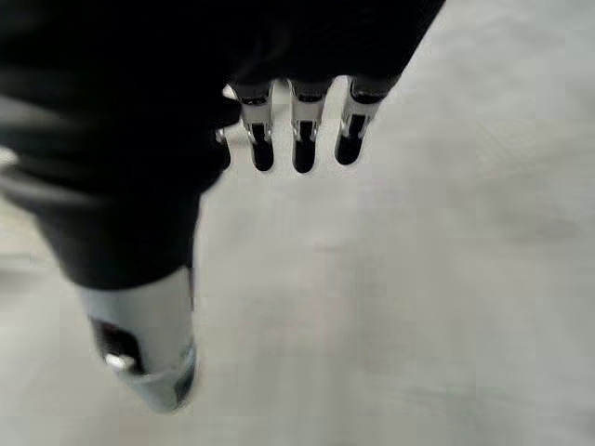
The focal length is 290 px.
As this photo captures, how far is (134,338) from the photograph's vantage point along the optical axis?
2.72 inches

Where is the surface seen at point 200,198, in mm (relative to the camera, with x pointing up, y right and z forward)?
(9, -20, 71)

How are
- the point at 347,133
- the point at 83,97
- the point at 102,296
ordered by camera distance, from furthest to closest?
the point at 347,133 > the point at 102,296 > the point at 83,97

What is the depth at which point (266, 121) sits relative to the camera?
156 millimetres

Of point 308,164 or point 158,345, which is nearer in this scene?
point 158,345

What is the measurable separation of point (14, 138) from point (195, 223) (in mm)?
35

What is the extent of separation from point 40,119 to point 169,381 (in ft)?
0.225

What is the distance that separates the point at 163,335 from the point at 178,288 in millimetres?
13

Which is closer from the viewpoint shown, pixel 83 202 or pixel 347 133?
pixel 83 202

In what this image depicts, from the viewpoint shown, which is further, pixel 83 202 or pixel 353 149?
pixel 353 149

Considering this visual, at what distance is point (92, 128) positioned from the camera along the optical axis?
4.5cm

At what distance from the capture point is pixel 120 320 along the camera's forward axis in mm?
65

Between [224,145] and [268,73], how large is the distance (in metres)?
0.022

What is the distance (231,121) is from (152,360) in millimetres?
61

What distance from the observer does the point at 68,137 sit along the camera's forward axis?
1.73 inches

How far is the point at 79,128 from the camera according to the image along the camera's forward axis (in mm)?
43

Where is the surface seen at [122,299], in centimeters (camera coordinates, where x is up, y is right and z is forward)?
(-1.3, -3.4, 6.3)

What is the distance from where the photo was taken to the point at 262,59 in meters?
0.071

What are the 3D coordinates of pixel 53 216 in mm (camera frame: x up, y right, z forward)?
(3, -39, 50)

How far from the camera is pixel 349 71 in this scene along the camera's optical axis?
8.7cm

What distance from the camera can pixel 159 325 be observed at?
0.235ft

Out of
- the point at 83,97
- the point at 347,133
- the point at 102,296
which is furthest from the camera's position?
the point at 347,133
